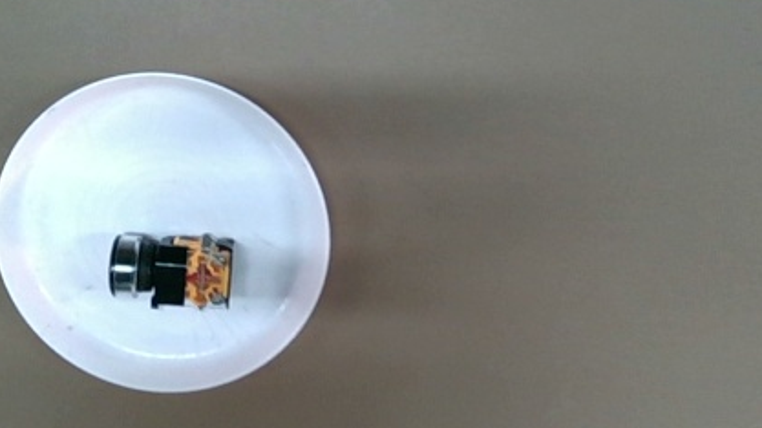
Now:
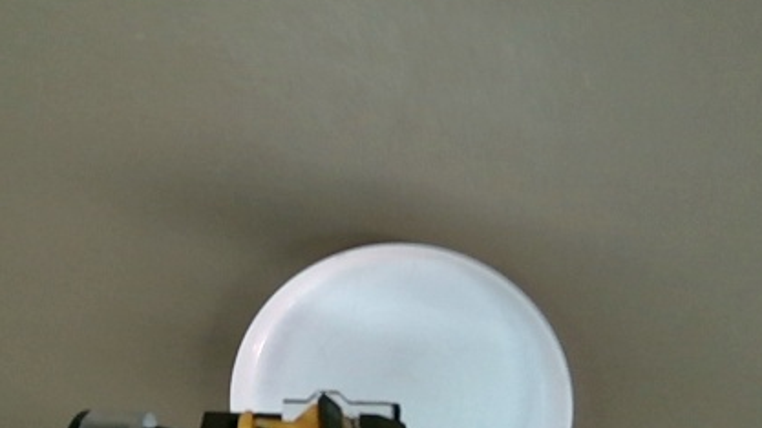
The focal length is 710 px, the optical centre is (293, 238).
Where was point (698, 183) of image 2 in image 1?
out of view
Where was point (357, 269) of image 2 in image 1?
[82, 119]
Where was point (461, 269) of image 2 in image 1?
[178, 88]
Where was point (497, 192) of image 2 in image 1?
[189, 0]
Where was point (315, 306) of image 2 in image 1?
[57, 167]
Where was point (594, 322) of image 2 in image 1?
[324, 102]
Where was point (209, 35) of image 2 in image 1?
out of view
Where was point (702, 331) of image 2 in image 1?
[424, 80]
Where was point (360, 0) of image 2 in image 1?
out of view
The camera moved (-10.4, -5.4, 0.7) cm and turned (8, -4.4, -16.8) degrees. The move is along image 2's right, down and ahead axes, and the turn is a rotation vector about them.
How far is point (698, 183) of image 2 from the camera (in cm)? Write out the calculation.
Same point in image 1: out of view, so can't triangulate
Estimated depth ≈ 36.1 cm
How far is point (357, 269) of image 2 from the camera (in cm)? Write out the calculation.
Same point in image 1: (82, 119)
Lens distortion: small
Corrected for the turn = (82, 119) rotated by (-8, 4.4, 16.8) degrees = (170, 173)
Disparity in x = 170 - 357 = -187 px
Pixels from centre = 170 - 293 = -123 px
Depth = (focal length * move right - pixels from centre * move ahead) / disparity = (710 * (-10.4) - (-123) * 0.7) / (-187) = (-7384 - (-86.1)) / (-187) = -7297.9 / (-187) = 39.0 cm
